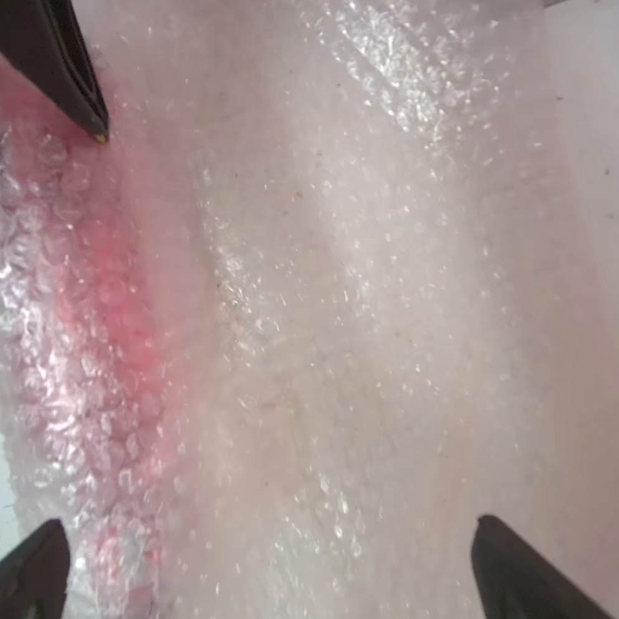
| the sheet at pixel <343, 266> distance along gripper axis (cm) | 12.0 |
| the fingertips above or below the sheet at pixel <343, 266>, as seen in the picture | below |
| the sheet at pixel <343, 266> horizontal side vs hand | right |
